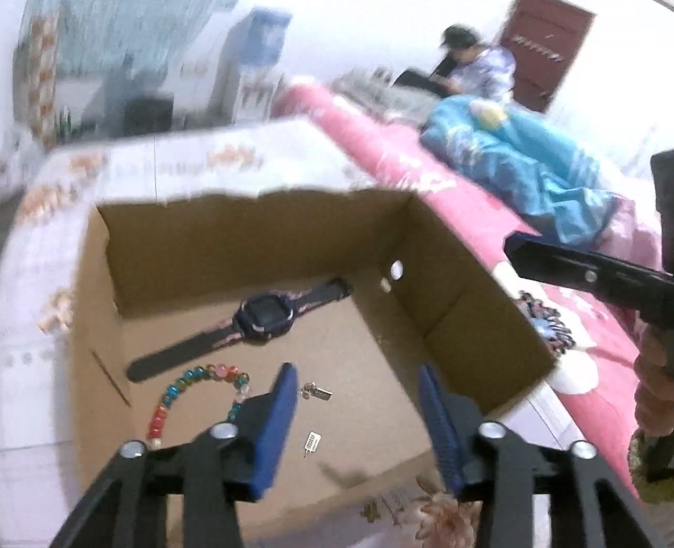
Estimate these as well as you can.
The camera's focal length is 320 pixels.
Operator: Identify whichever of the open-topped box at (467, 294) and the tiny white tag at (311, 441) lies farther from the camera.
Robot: the open-topped box
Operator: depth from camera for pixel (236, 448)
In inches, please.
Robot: 2.8 in
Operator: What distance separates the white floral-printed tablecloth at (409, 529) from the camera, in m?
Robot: 0.185 m
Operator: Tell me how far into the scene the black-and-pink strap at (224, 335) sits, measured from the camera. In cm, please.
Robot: 26.4 cm
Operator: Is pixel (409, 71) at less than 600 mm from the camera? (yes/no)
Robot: no
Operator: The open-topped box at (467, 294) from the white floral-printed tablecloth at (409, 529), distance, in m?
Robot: 0.209 m
